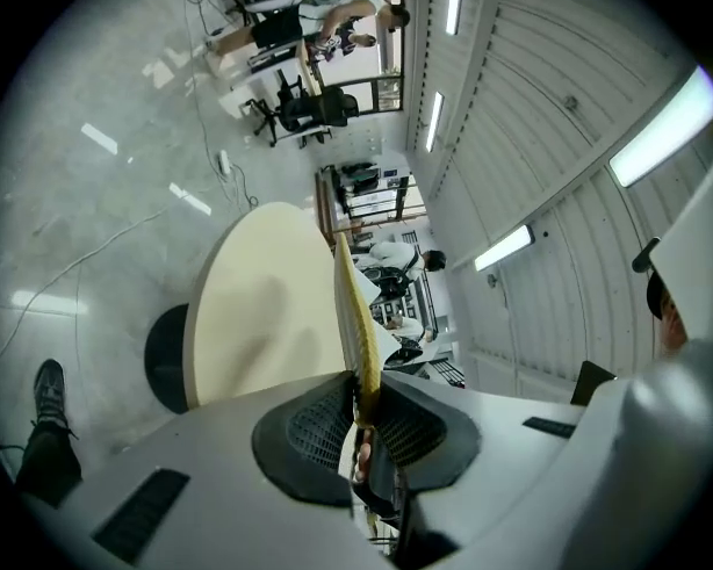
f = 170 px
Query: ok so the point at x=282, y=294 and the point at x=441, y=173, which one is further away from the camera in this shot
Result: The point at x=441, y=173
Query: The point at x=487, y=347 — depth (metres)?
Result: 3.0 metres
Query: What distance separates the point at x=499, y=231 from the point at x=441, y=173 (metres)?
Result: 2.3 metres
Query: Tell me the distance between the camera and the point at x=458, y=262. Give it in metres.
Result: 3.4 metres
Query: How far is the point at x=502, y=289 from where the picture was taken (metres)?
Result: 2.1 metres
Query: I'd like the distance from the camera to the point at x=499, y=231. Give it in metres.
Result: 2.0 metres
Query: Guess how far the point at x=257, y=242 is from the lens. Give it in metres.
Result: 0.3 metres
Query: How far are the point at x=502, y=289 and the point at x=458, y=262 from each other (metres)?
Result: 1.4 metres
